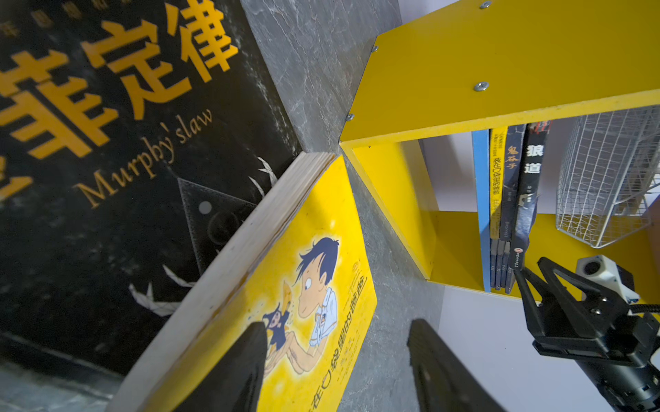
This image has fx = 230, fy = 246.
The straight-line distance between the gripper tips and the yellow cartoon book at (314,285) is 6.3 centimeters.
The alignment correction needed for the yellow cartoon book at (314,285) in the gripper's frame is 1.2 centimeters to the left and 2.8 centimeters down.
